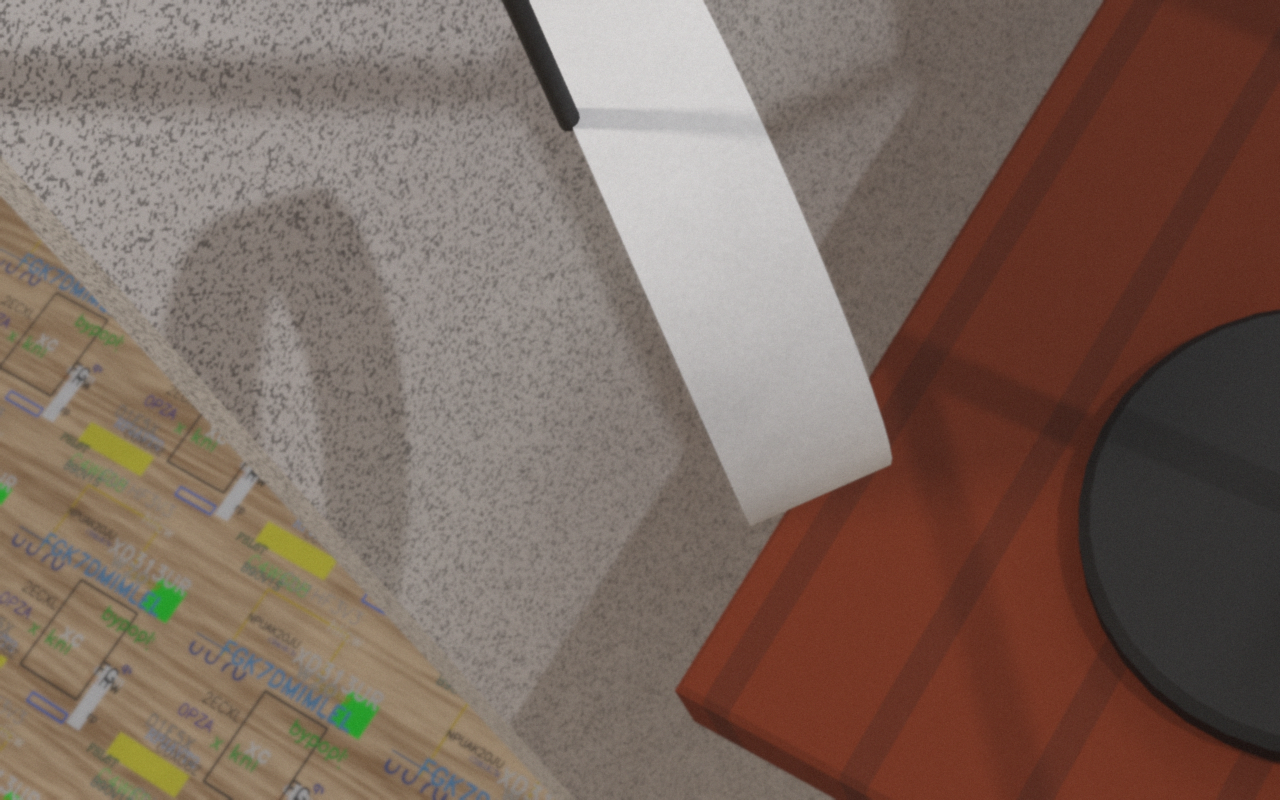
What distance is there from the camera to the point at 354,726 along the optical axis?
61.83 inches

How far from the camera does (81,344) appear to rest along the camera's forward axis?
1.786m

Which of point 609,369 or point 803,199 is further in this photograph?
point 803,199

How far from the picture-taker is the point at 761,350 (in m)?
0.295

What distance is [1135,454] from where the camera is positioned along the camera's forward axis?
0.539 meters

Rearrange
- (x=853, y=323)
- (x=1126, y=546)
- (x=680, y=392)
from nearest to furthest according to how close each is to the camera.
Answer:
1. (x=1126, y=546)
2. (x=680, y=392)
3. (x=853, y=323)

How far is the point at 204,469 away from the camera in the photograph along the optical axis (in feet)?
5.584

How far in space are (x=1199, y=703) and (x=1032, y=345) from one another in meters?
0.114

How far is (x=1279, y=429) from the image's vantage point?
53.3cm

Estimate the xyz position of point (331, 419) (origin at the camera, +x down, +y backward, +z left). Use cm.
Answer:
(0.5, -55.2, 8.1)

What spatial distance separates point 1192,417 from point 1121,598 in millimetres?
53

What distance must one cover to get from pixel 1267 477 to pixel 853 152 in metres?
0.282

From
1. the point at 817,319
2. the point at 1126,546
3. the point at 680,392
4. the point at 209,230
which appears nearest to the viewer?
the point at 817,319

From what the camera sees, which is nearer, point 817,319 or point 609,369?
point 817,319

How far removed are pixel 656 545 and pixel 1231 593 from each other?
0.288m

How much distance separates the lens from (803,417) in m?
0.303

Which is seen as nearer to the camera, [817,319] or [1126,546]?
[817,319]

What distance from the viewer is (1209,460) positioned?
0.534 m

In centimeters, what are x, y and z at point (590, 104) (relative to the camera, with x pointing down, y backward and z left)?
(-4.1, -29.4, 0.7)

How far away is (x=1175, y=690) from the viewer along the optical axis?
20.10 inches

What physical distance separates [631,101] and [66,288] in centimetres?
160.2

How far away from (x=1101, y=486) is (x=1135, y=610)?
3.4 centimetres

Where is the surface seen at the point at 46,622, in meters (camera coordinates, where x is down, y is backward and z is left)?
(0.176, -1.671, 0.469)
